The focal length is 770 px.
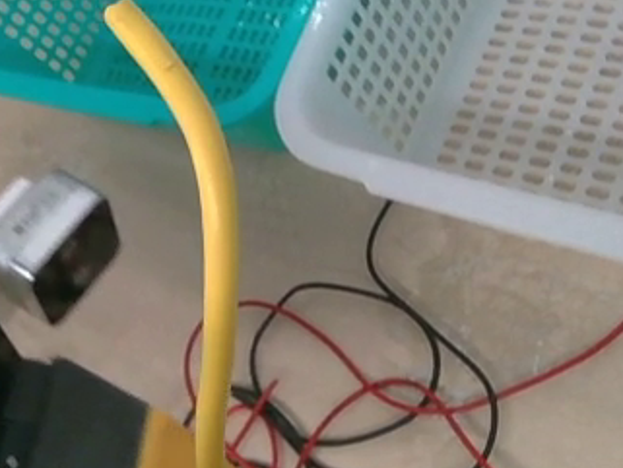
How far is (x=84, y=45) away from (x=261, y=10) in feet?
0.464

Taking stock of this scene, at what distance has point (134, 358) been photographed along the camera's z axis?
1.518 ft

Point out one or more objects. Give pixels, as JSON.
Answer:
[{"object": "yellow cable", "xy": [212, 237]}]

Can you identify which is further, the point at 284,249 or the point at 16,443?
the point at 284,249

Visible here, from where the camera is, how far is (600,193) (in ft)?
1.300

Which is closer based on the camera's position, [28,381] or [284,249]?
[28,381]

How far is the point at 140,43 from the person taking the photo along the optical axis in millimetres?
70

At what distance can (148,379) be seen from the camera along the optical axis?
1.487 ft

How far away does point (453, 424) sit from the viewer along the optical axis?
381 millimetres

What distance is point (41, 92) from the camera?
43.1cm

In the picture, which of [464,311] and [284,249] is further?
[284,249]

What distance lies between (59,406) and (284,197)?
0.273 meters

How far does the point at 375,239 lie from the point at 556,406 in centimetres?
12.9

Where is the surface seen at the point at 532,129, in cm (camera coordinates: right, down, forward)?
(11.6, -5.5, 42.2)

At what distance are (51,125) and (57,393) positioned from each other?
400 millimetres

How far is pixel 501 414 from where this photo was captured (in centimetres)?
37.8

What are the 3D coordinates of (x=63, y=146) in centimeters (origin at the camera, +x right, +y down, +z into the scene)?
(-18.6, -6.6, 55.7)

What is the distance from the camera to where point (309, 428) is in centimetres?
40.8
